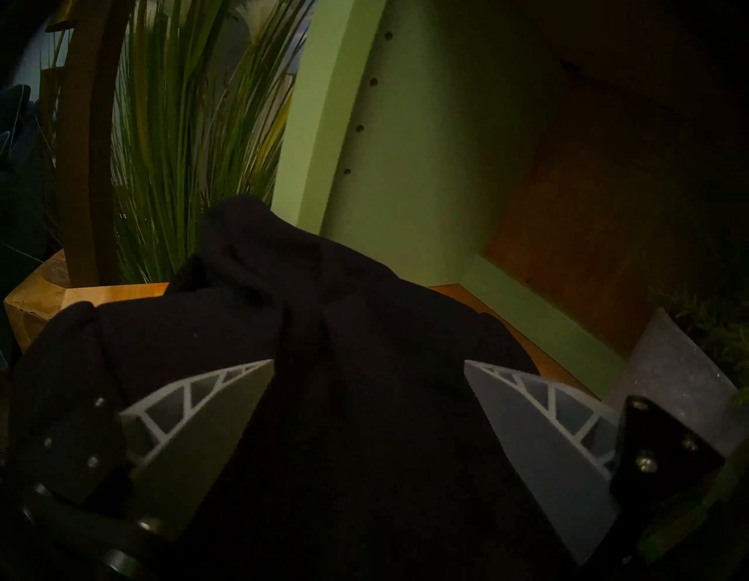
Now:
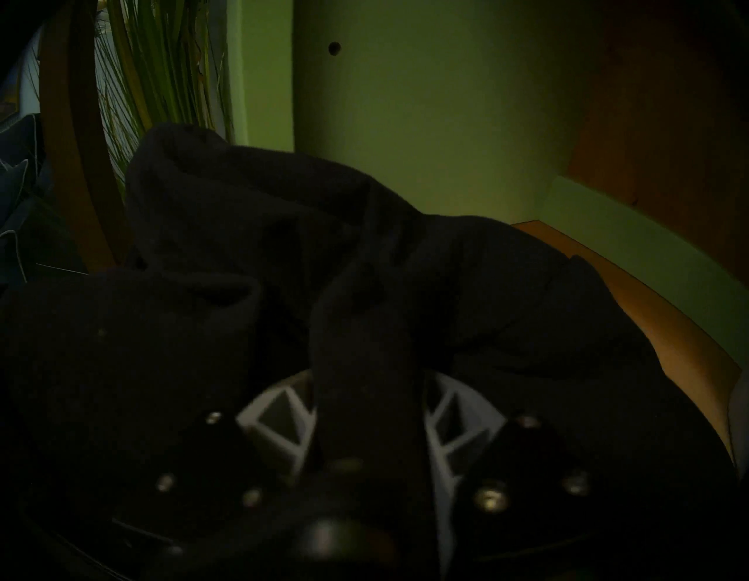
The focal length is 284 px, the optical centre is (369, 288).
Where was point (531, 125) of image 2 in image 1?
[461, 223]
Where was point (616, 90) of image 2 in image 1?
[531, 199]
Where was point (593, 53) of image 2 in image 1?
[520, 171]
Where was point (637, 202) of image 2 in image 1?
[532, 281]
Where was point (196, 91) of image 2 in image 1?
[195, 120]
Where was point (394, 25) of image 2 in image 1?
[386, 160]
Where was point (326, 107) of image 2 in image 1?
[334, 205]
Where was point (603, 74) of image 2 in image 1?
[524, 186]
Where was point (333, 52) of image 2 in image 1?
[346, 172]
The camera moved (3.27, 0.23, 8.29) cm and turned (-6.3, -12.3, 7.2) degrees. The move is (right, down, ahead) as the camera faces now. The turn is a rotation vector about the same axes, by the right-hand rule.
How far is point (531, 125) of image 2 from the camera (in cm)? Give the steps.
Match in image 1: (461, 223)
Lens distortion: too large to triangulate
Depth ~ 20.8 cm
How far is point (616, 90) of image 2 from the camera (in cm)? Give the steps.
Match in image 1: (531, 199)
Lens distortion: too large to triangulate
Depth ~ 19.9 cm
